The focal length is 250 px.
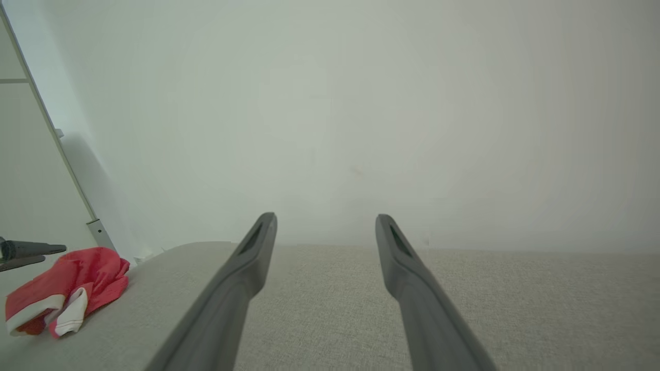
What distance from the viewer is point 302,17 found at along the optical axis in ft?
1.571

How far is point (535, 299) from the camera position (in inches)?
8.79

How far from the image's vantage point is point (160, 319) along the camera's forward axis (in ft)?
0.970

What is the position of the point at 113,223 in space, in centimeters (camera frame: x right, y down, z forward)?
(-93.0, 16.6, 106.9)

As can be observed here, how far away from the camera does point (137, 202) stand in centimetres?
95.3

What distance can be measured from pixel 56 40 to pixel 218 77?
76.5cm

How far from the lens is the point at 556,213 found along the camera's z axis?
423 millimetres

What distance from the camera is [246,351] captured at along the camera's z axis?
0.227 metres

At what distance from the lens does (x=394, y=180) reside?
1.701ft

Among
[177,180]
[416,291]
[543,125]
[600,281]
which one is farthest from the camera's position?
[177,180]

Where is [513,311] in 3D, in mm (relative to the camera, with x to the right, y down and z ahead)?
(160, 110, 215)

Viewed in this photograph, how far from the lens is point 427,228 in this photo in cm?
52.6

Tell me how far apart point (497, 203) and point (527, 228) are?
0.225ft

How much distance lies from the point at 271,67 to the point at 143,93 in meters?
0.463

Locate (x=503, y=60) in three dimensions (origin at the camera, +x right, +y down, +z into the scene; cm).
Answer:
(26.9, -19.3, 38.2)

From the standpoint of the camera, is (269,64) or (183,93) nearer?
(269,64)

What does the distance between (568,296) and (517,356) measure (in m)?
0.092

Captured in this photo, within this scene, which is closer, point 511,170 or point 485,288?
point 485,288

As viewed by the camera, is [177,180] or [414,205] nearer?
[414,205]

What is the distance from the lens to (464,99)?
1.383 feet

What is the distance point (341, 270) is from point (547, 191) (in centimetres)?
37.9

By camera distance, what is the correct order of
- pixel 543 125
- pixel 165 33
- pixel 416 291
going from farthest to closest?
1. pixel 165 33
2. pixel 543 125
3. pixel 416 291

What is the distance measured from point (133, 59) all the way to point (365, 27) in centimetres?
67.6
